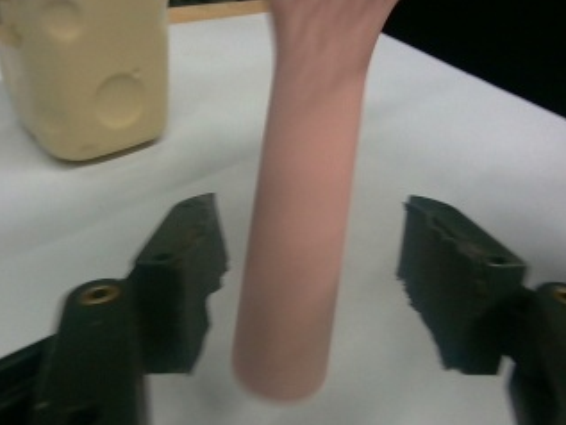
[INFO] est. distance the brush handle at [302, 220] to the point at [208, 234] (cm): 4.8
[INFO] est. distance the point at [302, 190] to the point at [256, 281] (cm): 3.4
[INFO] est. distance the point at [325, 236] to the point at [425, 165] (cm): 22.3
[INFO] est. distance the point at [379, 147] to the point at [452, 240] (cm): 25.7
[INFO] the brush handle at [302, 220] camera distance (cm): 12.6
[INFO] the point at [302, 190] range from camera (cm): 12.6
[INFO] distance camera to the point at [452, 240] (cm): 8.1
